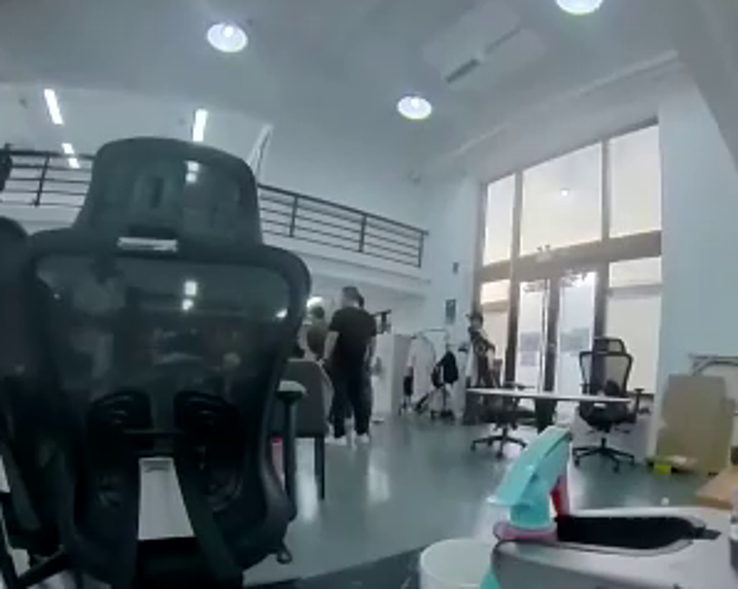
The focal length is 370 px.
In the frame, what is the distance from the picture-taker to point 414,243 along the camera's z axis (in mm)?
6916

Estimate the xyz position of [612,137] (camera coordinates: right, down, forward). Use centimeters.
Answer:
(303.1, -231.0, 436.5)

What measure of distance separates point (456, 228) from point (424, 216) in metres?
0.815

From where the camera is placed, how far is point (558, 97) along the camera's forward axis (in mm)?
4263

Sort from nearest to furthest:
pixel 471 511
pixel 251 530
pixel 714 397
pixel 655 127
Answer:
pixel 251 530 → pixel 471 511 → pixel 714 397 → pixel 655 127

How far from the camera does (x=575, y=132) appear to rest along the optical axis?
185.50 inches

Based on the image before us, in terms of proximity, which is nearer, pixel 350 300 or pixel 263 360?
pixel 263 360

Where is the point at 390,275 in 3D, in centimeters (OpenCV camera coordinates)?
(34.7, -31.9, 655.1)

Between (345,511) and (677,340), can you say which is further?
(677,340)

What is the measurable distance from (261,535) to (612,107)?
5.587m

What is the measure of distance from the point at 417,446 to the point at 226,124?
5.482 m

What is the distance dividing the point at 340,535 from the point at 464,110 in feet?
19.910

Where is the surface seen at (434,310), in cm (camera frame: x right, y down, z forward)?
(111.6, 25.7, 652.1)

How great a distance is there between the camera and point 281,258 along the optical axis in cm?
67.8

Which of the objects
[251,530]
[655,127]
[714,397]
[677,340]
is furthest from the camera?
[655,127]

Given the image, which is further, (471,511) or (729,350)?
(729,350)

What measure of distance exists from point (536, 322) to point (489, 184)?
2730mm

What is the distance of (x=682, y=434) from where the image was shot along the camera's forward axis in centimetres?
254.6

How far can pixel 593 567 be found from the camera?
0.319 feet

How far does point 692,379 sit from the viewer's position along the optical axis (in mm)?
2643

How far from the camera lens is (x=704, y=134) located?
3.080 meters

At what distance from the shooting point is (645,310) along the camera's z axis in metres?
3.553

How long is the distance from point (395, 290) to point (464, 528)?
5.292 metres
